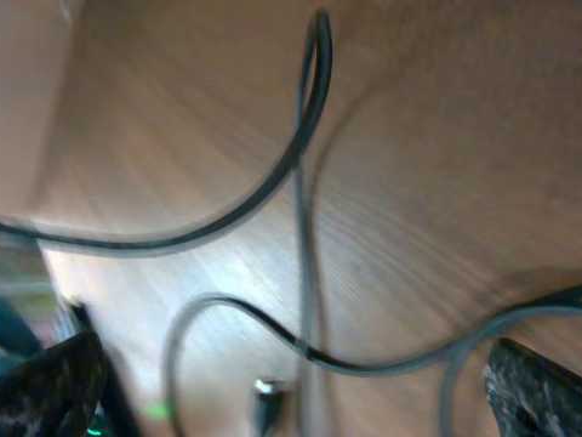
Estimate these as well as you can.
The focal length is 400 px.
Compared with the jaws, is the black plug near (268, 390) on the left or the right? left
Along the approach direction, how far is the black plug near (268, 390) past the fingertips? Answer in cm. 13.3 centimeters
